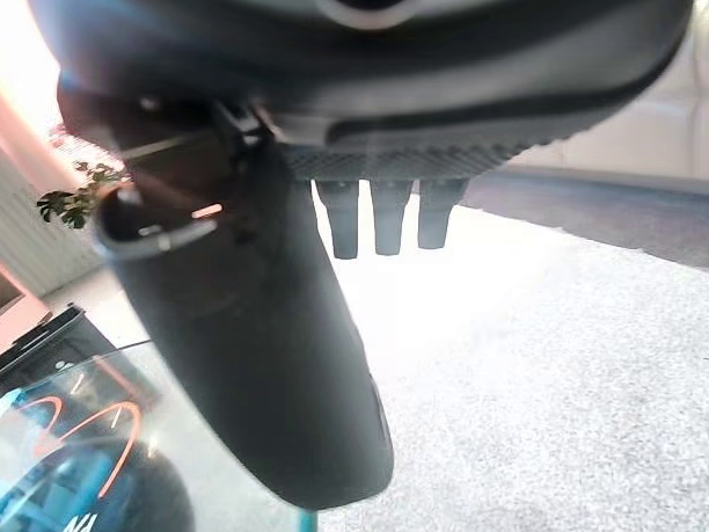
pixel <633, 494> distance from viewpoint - 13 in.
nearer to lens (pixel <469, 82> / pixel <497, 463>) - Pixel <469, 82>.
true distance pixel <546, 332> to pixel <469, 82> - 23 in.
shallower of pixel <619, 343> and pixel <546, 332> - Pixel <619, 343>.
